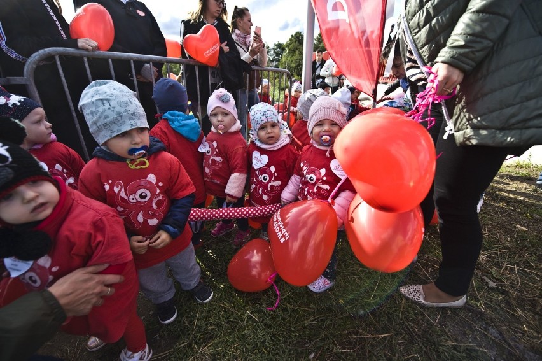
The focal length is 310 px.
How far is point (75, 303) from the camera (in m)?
0.778
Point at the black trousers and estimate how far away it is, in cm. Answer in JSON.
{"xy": [461, 207], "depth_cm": 99.2}
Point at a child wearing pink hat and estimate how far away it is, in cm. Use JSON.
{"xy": [322, 173], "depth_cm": 124.4}
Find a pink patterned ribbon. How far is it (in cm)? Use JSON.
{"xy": [232, 212], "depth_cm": 139.7}
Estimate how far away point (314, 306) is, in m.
1.216
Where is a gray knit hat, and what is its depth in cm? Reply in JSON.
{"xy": [111, 109], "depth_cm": 91.8}
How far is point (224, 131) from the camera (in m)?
1.480
